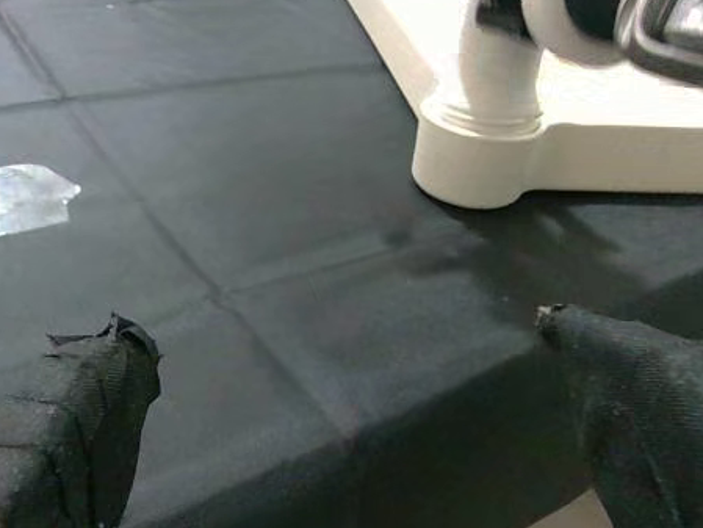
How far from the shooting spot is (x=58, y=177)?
11.42 inches

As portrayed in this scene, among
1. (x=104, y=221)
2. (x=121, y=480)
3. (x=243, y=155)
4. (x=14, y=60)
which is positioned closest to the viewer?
(x=121, y=480)

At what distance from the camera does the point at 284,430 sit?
0.189m

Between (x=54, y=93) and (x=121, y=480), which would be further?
(x=54, y=93)

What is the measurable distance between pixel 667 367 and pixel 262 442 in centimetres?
13.0

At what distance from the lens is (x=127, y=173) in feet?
0.984

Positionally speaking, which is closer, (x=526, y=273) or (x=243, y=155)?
(x=526, y=273)

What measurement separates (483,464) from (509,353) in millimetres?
42

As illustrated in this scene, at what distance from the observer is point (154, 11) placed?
0.517 m

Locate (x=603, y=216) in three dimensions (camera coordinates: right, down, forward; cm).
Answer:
(12.0, -2.3, 31.6)

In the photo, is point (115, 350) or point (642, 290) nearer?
point (115, 350)

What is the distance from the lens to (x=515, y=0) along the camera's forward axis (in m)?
0.242

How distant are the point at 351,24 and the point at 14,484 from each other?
0.540 meters

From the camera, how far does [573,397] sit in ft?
0.328

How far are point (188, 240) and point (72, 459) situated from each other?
198 millimetres

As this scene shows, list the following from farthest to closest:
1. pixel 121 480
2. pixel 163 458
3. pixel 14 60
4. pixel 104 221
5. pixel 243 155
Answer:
pixel 14 60
pixel 243 155
pixel 104 221
pixel 163 458
pixel 121 480

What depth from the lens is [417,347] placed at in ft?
0.739

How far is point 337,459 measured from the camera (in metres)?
0.187

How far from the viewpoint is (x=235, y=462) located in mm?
178

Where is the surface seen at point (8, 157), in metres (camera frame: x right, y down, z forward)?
(-0.166, -0.052, 0.300)

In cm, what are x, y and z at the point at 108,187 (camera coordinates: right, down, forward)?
(-11.1, -3.5, 28.7)

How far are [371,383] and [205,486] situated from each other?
6.3cm

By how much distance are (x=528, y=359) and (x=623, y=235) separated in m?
0.108
